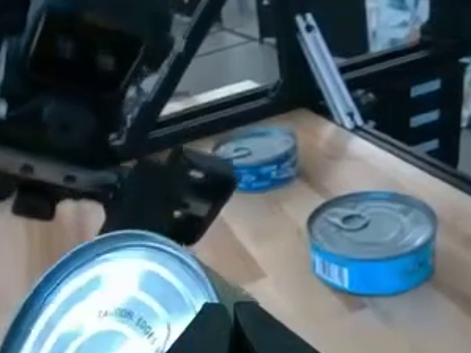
Q1. Ignore everything else; how wide is the blue albacore tuna tin located at (x=374, y=227) in mm? Tell me briefly.
A1. 75 millimetres

